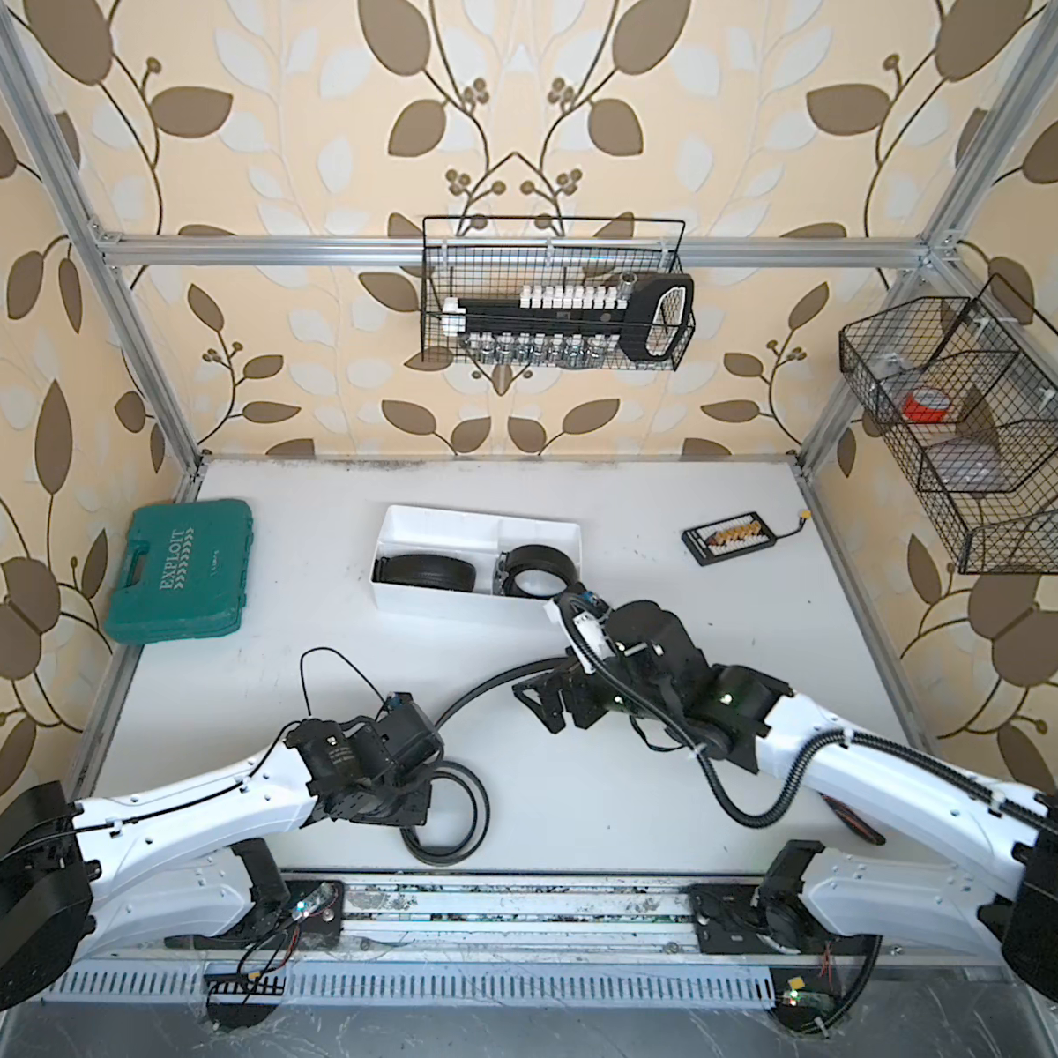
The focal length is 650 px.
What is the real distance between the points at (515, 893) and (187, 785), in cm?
45.4
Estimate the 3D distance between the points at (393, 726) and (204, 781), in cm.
18.9
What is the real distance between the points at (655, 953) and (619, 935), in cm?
4.7
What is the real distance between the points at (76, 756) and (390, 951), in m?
0.528
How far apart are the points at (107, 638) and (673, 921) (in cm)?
87.8
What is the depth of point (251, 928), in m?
0.650
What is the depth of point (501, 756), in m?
0.880
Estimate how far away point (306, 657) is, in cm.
73.8
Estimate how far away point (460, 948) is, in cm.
73.6
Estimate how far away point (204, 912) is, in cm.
59.1
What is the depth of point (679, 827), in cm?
83.0
